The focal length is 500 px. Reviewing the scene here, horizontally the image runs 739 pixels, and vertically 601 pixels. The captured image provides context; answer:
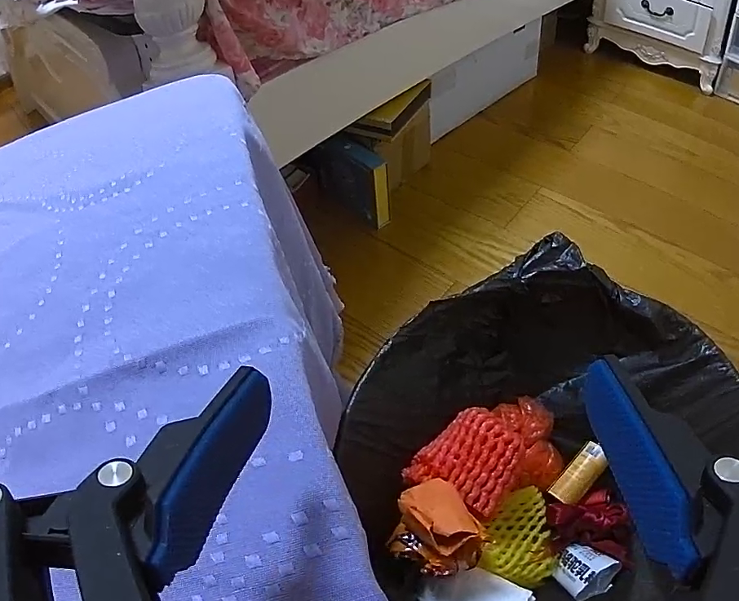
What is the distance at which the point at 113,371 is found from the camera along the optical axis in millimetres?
168

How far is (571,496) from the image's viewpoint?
0.304m

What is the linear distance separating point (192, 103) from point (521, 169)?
3.373 ft

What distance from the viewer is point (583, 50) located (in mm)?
1626

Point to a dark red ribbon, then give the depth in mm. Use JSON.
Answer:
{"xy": [591, 517], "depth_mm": 285}

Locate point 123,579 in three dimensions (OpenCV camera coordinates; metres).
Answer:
(-0.034, 0.038, 0.054)

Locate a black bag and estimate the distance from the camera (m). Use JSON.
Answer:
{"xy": [502, 321], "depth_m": 0.351}

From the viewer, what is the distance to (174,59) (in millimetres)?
555

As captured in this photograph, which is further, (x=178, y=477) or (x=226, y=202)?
(x=226, y=202)

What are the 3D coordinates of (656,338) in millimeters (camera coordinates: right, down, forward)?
(201, 31, 313)

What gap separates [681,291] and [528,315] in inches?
29.46

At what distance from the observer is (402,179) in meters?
1.121

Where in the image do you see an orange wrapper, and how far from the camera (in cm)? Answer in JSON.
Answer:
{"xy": [440, 521], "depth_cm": 23.9}

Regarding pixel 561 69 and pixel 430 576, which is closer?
pixel 430 576

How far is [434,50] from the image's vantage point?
3.255 ft

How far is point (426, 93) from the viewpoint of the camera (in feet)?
3.427

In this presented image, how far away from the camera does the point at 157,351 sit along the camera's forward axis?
0.567ft

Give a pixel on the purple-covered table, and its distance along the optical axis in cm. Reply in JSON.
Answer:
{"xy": [12, 313], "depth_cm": 19.4}

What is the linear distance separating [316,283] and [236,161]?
158 mm

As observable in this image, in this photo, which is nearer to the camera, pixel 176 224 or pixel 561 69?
pixel 176 224

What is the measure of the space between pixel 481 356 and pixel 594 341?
0.085m
